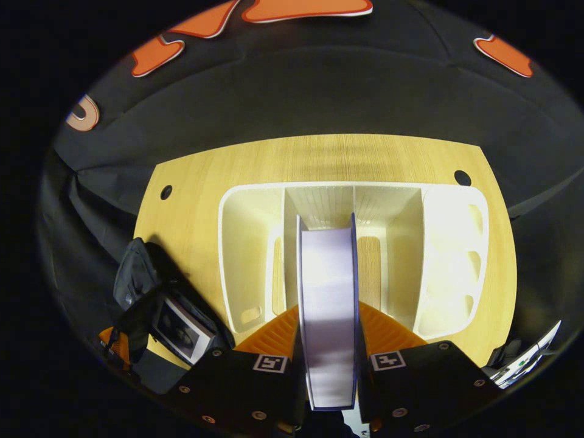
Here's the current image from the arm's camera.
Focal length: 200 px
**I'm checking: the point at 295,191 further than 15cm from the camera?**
Yes.

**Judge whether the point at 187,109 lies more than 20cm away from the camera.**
Yes.

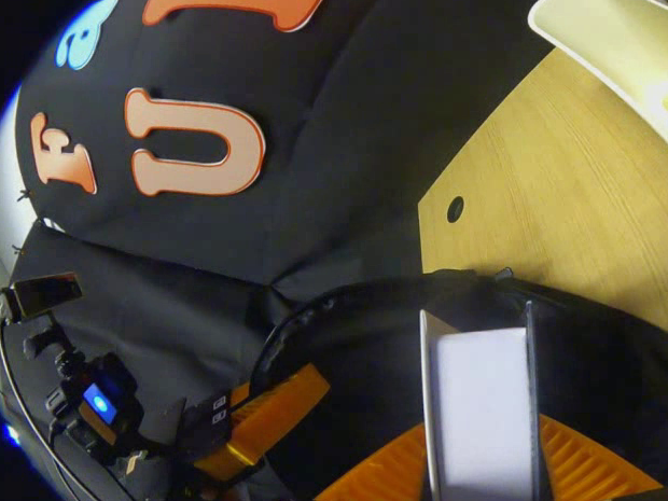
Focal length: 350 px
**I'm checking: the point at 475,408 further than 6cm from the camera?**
Yes.

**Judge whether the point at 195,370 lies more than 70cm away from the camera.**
Yes.

